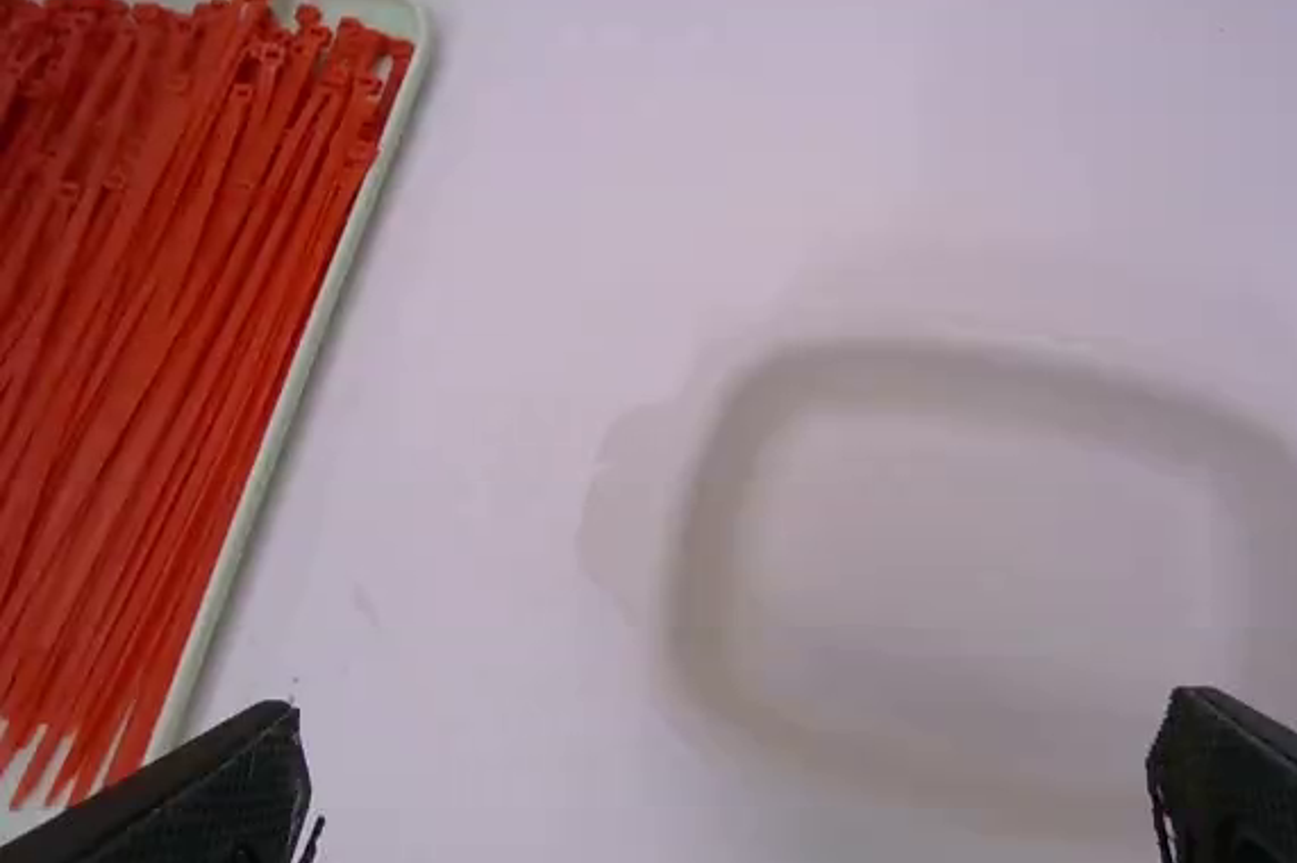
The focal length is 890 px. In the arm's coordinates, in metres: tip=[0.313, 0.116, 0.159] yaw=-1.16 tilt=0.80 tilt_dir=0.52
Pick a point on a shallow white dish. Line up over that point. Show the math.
Shallow white dish: at (1000, 568)
Going straight down, the gripper lands at: (808, 737)
Offset right in the picture ≈ 0.062 m
Offset up in the picture ≈ 0.050 m
Picture right, in the arm's axes = (cos(yaw), sin(yaw)) = (cos(-1.16), sin(-1.16)) = (0.399, -0.917)
Picture up, in the arm's axes = (-sin(yaw), cos(yaw)) = (0.917, 0.399)
Move = offset right × picture right + offset up × picture up = 0.062 × (0.399, -0.917) + 0.050 × (0.917, 0.399) = (0.071, -0.037) m
Target = tip + move = (0.313, 0.116) + (0.071, -0.037) = (0.384, 0.079) m
Distance to move = √(0.071² + (-0.037)²) = 0.080 m
Lined up before the move (within 0.02 m)? 0.080 ≥ 0.02, so no
